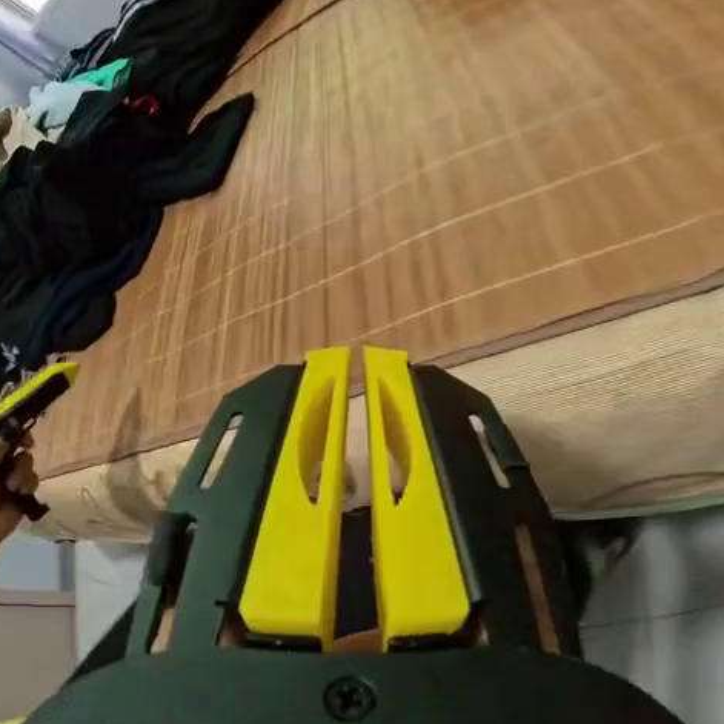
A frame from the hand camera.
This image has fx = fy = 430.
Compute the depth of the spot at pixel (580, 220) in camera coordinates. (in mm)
approximately 302 millimeters
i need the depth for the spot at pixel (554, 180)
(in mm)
approximately 327 millimeters
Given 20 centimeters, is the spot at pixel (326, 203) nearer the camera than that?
no
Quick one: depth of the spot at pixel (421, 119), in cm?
approximately 44.8 centimeters
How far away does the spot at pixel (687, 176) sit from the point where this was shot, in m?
approximately 0.258 meters
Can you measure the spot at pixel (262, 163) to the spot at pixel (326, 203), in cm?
approximately 21.0 centimeters
